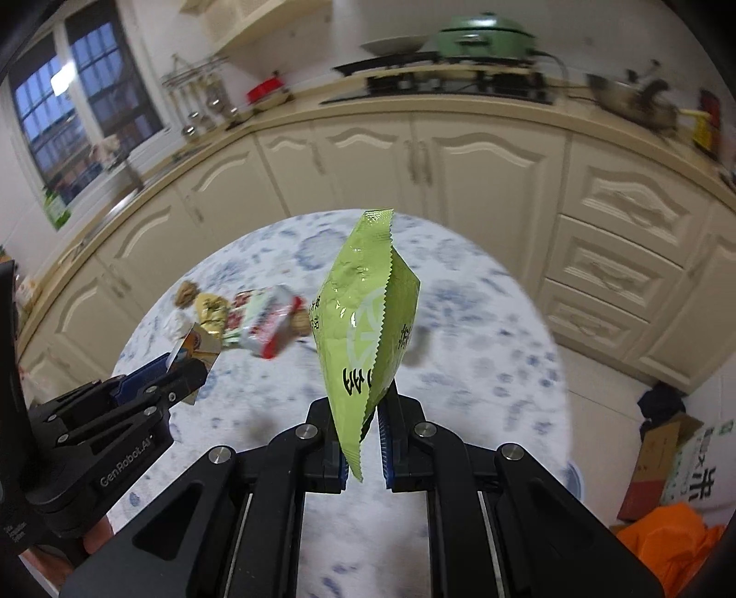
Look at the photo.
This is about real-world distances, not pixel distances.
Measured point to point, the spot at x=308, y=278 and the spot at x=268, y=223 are 1.14 meters apart.
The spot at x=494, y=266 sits 0.27 meters from the camera.
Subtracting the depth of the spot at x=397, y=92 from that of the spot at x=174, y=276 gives 0.36 meters.
